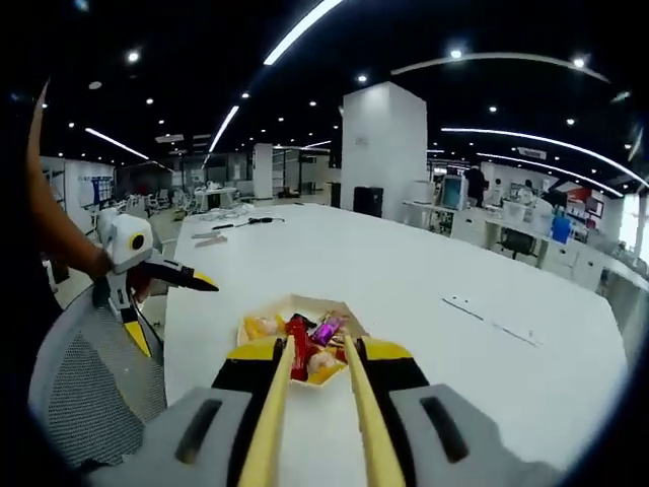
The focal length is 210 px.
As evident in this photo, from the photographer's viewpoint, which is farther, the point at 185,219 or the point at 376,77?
the point at 376,77

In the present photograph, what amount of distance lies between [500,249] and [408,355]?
3.521 m

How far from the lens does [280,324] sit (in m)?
0.346

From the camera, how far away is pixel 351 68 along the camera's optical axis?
2.372 meters

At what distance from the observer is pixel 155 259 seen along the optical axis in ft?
0.836

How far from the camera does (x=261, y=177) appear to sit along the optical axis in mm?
5881

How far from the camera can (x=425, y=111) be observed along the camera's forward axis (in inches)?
111.71

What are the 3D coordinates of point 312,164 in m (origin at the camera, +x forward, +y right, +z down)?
(5.584, -0.239, -2.219)

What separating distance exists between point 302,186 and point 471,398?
5847 millimetres

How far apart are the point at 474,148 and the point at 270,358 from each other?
7.104m

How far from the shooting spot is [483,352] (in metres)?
0.265

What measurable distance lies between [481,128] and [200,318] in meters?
5.639

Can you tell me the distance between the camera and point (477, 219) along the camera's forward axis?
1817 millimetres

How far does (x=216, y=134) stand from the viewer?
16.254ft

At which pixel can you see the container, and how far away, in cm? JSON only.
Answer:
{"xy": [304, 336], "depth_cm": 30.5}

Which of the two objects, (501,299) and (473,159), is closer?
(501,299)

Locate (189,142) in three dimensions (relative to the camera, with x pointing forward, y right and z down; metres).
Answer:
(5.179, -4.142, -3.225)
